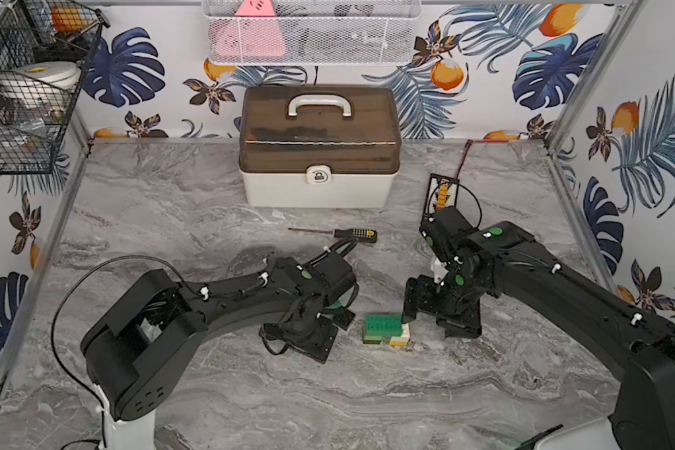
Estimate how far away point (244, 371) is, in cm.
88.2
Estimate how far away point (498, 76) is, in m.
1.119
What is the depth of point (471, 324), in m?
0.751
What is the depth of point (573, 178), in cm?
120.5
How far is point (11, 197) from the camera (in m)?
0.985
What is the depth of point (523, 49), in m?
1.069
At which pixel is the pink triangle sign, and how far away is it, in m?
(254, 26), 0.946 m
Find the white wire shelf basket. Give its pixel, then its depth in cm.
(316, 22), 95.4 cm
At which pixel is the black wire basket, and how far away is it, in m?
(8, 102), 0.959 m
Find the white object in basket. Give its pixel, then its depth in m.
(51, 78), 0.817 m
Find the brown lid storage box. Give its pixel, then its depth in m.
(300, 147), 0.945 m
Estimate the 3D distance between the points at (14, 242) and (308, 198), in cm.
60.8
